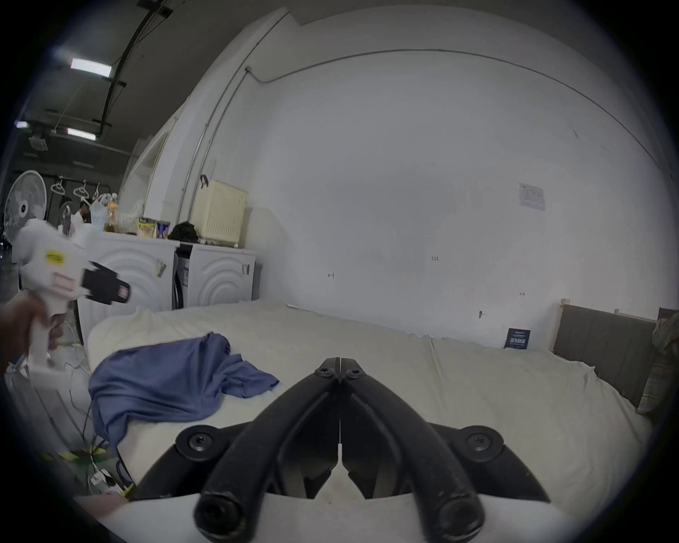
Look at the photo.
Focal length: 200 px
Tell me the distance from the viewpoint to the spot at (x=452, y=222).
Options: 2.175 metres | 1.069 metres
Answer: 1.069 metres
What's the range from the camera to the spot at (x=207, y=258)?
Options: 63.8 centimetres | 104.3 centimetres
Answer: 104.3 centimetres
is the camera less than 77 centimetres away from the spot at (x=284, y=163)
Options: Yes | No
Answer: No
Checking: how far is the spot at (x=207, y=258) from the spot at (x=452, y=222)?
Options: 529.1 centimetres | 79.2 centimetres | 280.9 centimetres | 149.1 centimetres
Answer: 149.1 centimetres
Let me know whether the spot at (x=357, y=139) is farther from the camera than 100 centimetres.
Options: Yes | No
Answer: Yes
